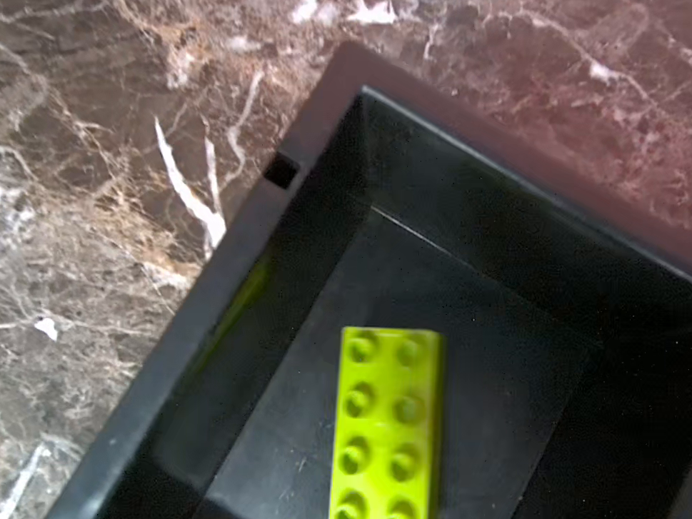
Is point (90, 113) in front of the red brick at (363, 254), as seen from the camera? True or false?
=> This image doesn't seem to have a red brick in it.
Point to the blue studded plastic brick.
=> No blue studded plastic brick in view, so I can't say.
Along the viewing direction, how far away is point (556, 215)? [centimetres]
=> That's 11.1 cm.
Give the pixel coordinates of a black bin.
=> (136, 412)
